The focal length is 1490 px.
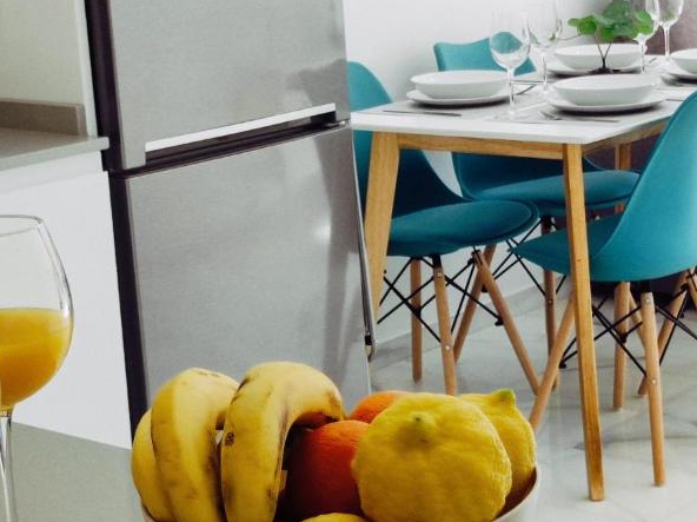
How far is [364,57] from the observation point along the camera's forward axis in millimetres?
4200

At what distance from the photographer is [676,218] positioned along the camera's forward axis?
10.4ft

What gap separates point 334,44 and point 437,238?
62cm

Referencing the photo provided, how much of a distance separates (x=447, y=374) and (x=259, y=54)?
40.1 inches

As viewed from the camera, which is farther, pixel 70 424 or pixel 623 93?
pixel 623 93

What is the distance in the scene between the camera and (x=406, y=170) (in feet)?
13.0

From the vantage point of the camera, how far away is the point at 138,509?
1022 mm

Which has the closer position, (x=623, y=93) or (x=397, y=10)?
(x=623, y=93)

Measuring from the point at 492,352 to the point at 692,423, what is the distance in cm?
83

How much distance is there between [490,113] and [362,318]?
0.56m

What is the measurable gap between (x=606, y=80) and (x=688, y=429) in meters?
0.85

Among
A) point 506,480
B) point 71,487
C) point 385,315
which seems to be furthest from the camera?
point 385,315

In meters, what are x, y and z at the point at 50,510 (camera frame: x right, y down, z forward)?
(-0.20, 0.17, 1.03)

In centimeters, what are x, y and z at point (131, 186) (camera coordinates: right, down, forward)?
(-40, -14, 279)

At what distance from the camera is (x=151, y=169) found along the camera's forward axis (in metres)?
2.85

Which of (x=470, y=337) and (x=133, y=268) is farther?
(x=470, y=337)

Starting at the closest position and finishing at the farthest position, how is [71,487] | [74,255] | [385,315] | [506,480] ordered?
[506,480]
[71,487]
[74,255]
[385,315]

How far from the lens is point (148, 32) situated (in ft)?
9.21

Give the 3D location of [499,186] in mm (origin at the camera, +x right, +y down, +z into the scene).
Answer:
(430, -211, 4237)

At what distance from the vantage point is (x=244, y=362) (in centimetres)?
311

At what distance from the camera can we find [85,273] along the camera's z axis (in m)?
2.75

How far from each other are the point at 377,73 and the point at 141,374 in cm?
162

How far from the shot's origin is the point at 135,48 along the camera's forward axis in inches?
110
